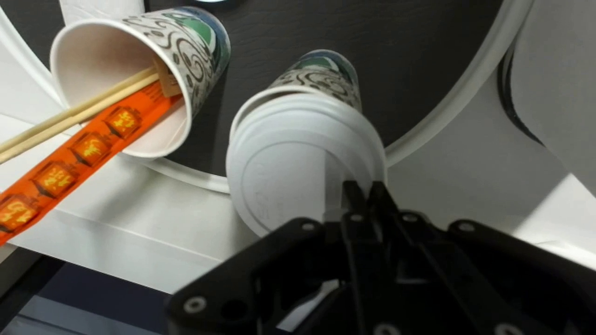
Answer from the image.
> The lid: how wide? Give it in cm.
My estimate is 8.4 cm.
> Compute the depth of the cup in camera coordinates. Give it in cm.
21.4 cm or so.
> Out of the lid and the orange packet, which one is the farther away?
the orange packet
